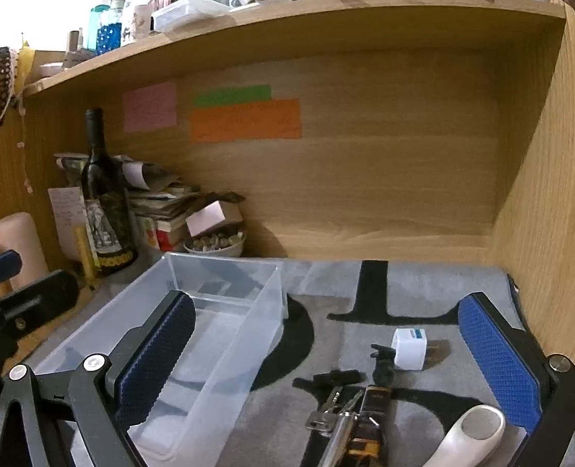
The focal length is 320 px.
What depth does the camera see the surface at (345,54) at? Report lengths in centimeters.
approximately 41.1cm
What depth does the camera see the surface at (382,166) at? Report lengths in centimeters.
approximately 46.1cm
What depth does the camera see the surface at (462,151) at? Report lengths in centimeters.
approximately 41.1cm
What depth does the camera see the surface at (539,333) at? Report lengths in centimeters.
approximately 24.7cm
What depth does the camera see the surface at (157,375) at? Report lengths in centimeters.
approximately 8.0cm
What depth does the camera see the surface at (294,173) at? Report lengths in centimeters.
approximately 50.6cm
What's the 3D distance the surface at (382,166) to the surface at (539,333)? Report lengths in centimeters.
approximately 32.7cm
